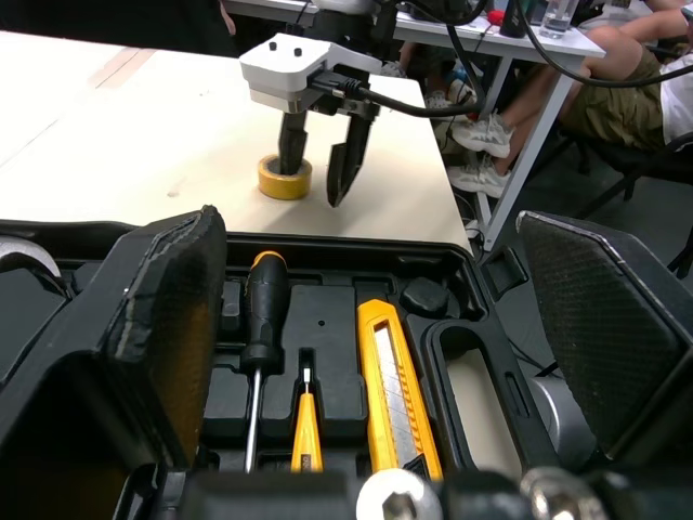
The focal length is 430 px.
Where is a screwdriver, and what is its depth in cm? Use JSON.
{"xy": [267, 291], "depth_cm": 24.4}
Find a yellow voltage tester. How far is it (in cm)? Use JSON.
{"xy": [401, 436], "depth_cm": 19.9}
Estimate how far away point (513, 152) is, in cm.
136.4
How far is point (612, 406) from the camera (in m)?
0.07
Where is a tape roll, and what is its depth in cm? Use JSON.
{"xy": [277, 186], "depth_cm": 35.1}
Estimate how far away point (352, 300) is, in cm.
25.4
